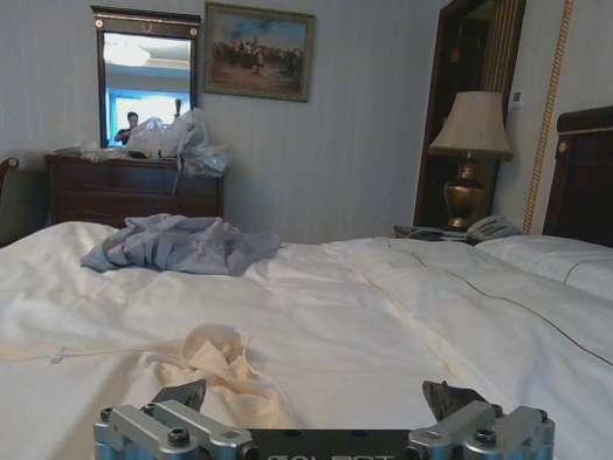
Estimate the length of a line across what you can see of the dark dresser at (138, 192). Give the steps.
True size ≈ 114.3 cm
Opposite edges: (50, 188), (222, 197)
Apparent size = √((222 - 50)² + (197 - 188)²) = 172 px
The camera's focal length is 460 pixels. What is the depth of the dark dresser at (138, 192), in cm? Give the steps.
Distance = focal length × true size / apparent size = 460 × 114.3 / 172 = 305.7 cm
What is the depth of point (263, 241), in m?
1.65
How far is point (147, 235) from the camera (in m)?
1.20
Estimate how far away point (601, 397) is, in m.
0.54
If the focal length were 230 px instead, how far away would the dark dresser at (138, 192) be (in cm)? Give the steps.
Distance = focal length × true size / apparent size = 230 × 114.3 / 172 = 152.8 cm
